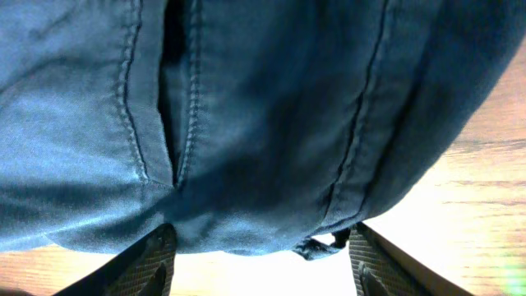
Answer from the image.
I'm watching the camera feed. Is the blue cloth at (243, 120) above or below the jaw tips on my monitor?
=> The blue cloth at (243, 120) appears above the jaw tips in the photo.
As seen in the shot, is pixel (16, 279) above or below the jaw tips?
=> In the shot, pixel (16, 279) is below the jaw tips.
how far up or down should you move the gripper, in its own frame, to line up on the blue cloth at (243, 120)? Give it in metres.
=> Move the gripper 0.041 metres up.
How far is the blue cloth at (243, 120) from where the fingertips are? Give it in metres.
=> The fingertips are 0.044 metres from the blue cloth.
